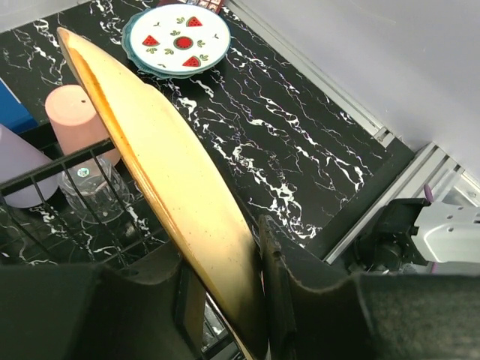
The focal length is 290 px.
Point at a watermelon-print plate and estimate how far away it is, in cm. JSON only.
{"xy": [178, 39], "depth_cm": 60.9}
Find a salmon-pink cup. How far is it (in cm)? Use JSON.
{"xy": [79, 127], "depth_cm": 36.3}
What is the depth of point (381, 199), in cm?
55.6
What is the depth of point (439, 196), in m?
0.58
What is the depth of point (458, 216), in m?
0.34
